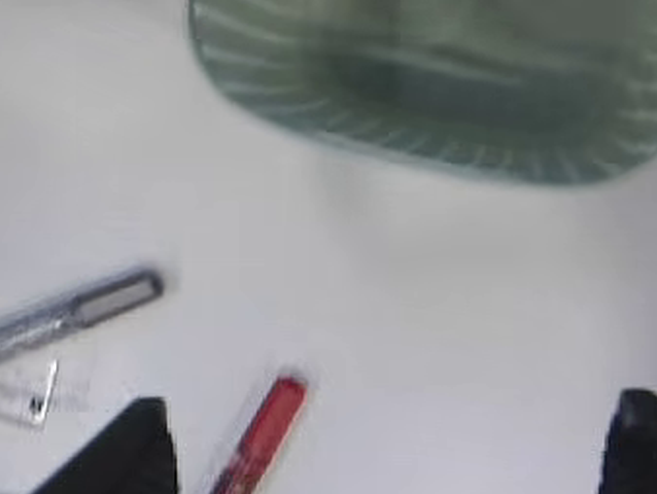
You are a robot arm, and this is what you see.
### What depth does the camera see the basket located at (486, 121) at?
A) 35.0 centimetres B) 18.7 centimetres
A)

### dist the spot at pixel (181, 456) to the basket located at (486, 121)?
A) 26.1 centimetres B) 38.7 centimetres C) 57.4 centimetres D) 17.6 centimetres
D)

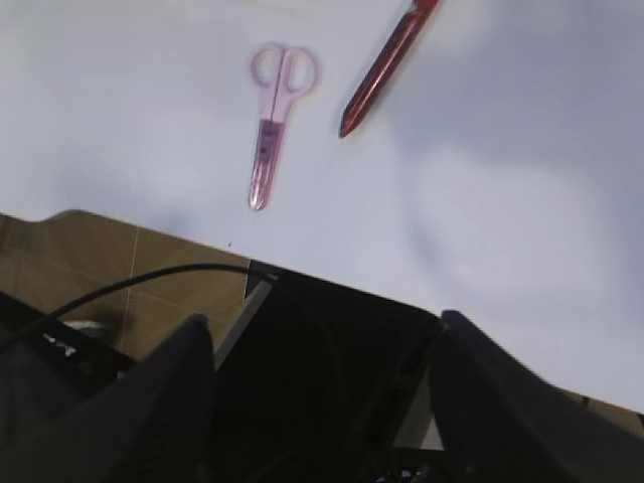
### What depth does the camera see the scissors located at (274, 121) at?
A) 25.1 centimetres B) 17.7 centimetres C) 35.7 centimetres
C)

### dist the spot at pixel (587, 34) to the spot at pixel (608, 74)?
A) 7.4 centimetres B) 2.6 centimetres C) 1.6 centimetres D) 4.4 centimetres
B)

